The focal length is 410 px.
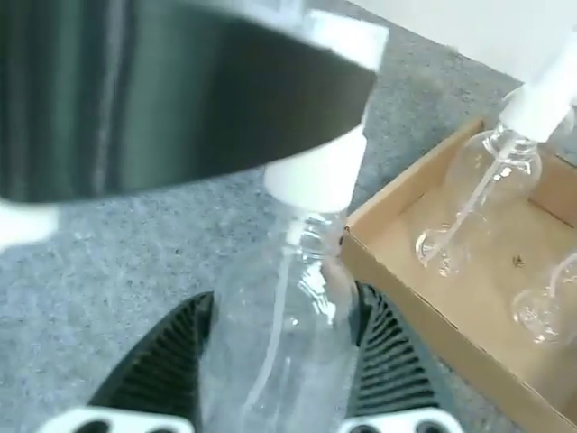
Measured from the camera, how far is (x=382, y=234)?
11.03 inches

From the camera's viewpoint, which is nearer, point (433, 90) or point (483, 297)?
point (483, 297)

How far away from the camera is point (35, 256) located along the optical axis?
0.257 meters

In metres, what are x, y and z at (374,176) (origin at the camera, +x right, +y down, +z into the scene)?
(0.059, -0.032, 0.318)

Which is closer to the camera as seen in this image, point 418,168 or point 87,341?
point 87,341

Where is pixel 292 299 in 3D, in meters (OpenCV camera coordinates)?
(-0.002, 0.023, 0.115)

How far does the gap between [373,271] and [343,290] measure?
0.376ft

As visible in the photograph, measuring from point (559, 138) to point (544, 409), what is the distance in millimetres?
259

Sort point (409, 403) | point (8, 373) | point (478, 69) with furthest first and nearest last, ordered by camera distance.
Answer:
point (478, 69)
point (8, 373)
point (409, 403)

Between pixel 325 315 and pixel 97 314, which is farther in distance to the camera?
pixel 97 314

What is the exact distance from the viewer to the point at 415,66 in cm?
42.5

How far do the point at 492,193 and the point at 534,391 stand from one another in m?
0.097

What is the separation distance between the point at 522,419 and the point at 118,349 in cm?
21.4

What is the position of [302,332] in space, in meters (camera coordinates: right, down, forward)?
(0.001, 0.033, 0.116)

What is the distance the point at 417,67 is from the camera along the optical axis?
42.4 cm

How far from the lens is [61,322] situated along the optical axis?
0.231 meters

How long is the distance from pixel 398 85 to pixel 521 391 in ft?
0.975

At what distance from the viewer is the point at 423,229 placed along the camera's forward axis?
0.936 feet

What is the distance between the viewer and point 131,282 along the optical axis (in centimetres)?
24.9

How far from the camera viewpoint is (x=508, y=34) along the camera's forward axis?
390mm

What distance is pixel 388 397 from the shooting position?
0.085m

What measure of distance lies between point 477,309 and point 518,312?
0.025 m

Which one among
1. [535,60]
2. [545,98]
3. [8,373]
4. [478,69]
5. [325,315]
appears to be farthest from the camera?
[478,69]
